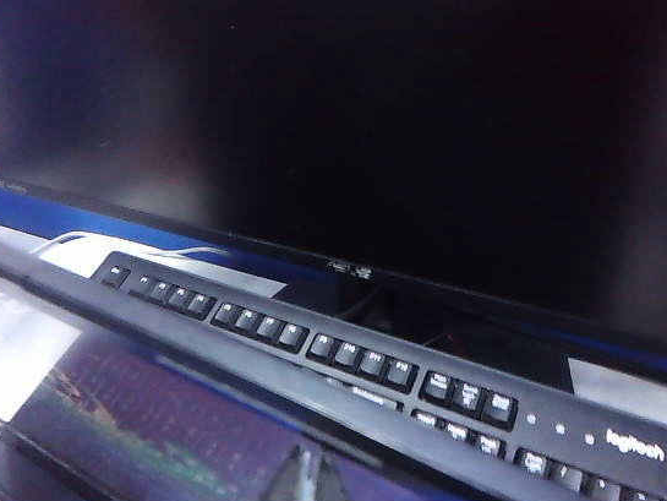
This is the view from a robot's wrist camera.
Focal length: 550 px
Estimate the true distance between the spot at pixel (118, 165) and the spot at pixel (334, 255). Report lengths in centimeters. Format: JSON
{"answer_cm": 15.6}
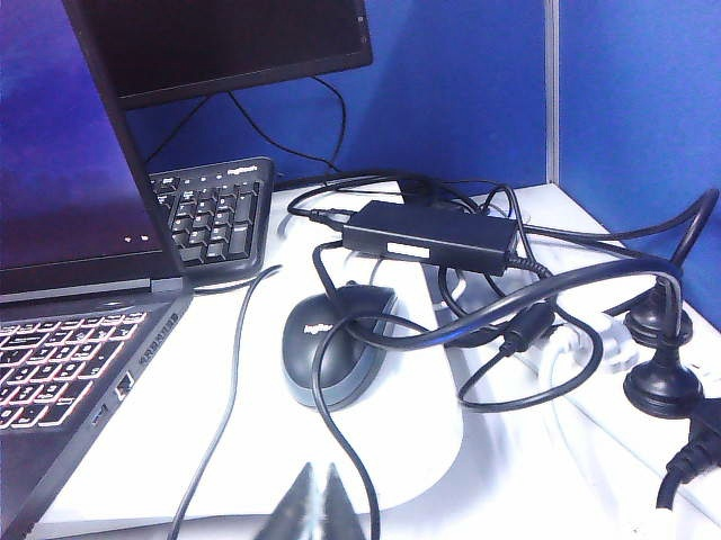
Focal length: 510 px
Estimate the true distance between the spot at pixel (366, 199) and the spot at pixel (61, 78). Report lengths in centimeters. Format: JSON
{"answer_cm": 29.4}
